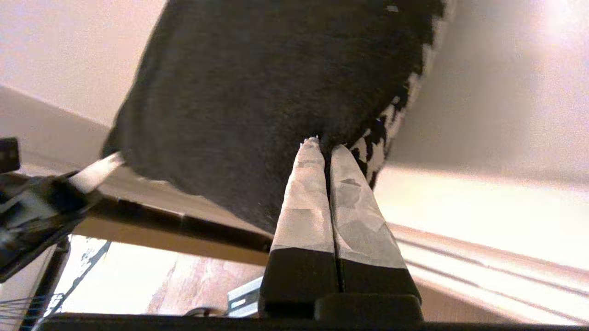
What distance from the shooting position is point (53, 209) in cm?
32.7

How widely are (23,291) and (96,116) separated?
3.336 m

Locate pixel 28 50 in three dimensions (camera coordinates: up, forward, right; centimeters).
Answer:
(17.0, 43.4, -39.5)

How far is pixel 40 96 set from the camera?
18.82 inches

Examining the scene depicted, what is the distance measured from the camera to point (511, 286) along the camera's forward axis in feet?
1.608

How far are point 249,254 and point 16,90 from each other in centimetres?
68.4

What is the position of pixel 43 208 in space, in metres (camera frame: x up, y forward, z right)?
(-0.047, 0.322, -0.278)

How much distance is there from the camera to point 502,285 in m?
0.499

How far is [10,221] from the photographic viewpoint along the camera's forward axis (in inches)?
12.63

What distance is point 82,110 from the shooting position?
1.678 feet

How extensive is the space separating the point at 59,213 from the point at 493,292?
658mm

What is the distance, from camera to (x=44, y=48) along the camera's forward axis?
438mm

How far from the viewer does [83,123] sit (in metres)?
0.521

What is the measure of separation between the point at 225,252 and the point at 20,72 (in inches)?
24.60

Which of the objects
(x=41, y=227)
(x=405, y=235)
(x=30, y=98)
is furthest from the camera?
(x=405, y=235)

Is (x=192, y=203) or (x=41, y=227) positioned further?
(x=192, y=203)

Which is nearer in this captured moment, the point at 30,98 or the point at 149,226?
the point at 30,98

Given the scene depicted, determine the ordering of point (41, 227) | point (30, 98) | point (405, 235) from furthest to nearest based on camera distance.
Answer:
point (405, 235) → point (30, 98) → point (41, 227)

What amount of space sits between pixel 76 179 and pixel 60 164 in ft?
0.705

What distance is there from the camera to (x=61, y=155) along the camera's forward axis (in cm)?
50.7

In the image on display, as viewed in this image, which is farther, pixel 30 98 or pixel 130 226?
pixel 130 226

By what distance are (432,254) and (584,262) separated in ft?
0.735

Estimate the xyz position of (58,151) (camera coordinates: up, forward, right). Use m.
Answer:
(0.023, 0.503, -0.408)
